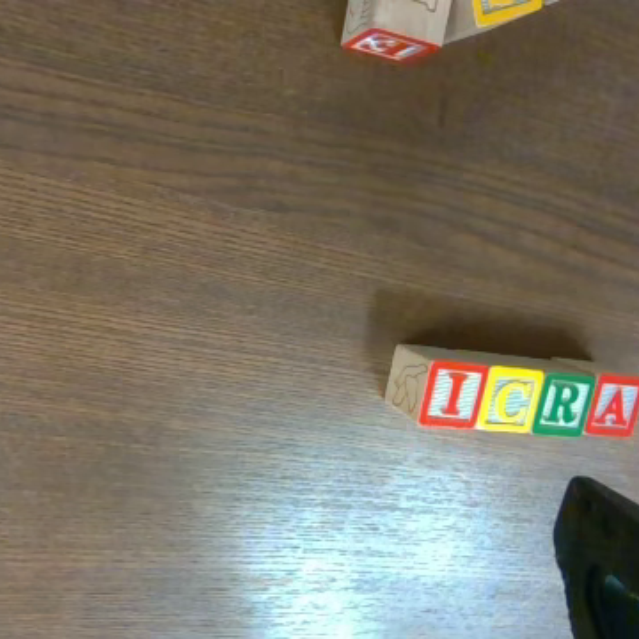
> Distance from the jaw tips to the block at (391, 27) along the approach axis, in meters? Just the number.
0.165
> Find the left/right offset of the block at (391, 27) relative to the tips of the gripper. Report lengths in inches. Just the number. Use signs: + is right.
+2.2
